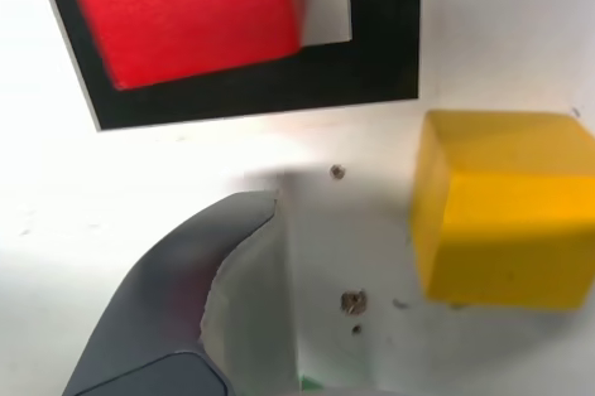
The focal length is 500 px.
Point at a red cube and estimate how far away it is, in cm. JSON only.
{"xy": [176, 6], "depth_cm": 9.3}
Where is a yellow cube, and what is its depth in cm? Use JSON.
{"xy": [524, 201], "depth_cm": 10.9}
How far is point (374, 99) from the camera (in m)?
0.141
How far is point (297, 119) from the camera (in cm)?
14.6
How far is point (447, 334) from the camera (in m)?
0.192
